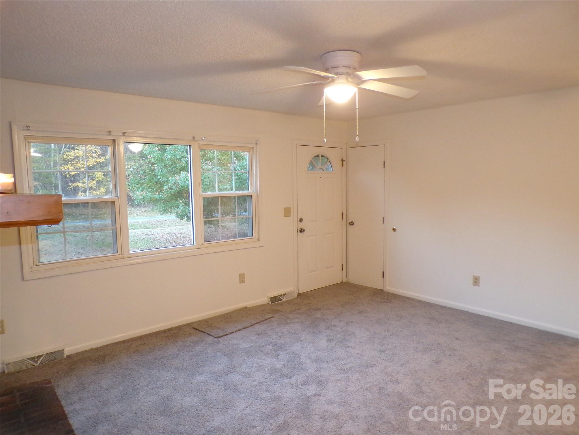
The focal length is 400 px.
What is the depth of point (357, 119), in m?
2.557
